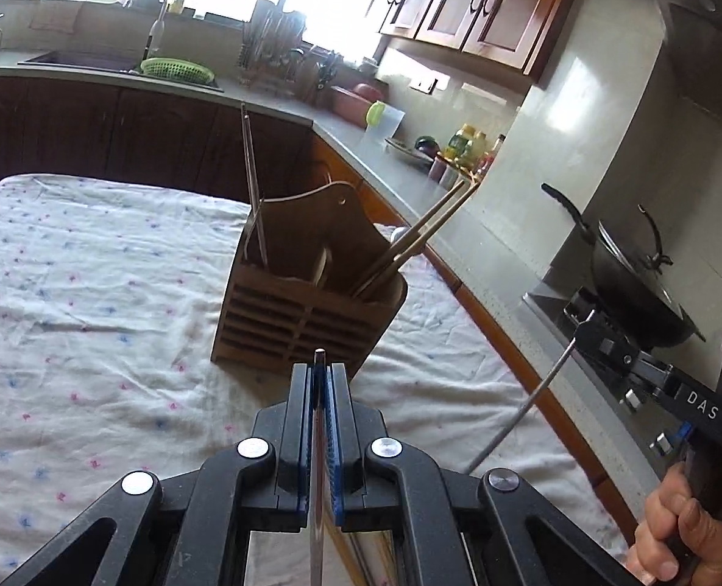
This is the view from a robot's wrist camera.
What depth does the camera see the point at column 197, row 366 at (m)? 0.321 m
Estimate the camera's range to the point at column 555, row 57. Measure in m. 0.808 m
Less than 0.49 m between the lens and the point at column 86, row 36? no
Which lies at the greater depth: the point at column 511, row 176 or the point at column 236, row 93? the point at column 236, row 93
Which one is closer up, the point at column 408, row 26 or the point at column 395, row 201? the point at column 395, row 201
